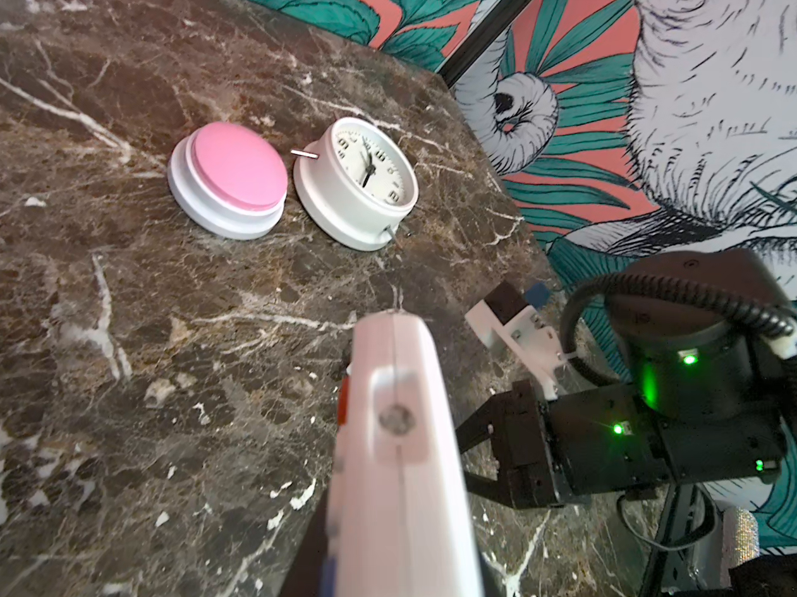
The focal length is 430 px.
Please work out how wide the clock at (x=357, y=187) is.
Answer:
9.9 centimetres
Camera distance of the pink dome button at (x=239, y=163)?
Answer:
30.8 centimetres
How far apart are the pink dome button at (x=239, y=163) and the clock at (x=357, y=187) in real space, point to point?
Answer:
9.4 centimetres
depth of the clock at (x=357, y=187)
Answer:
35.3 centimetres
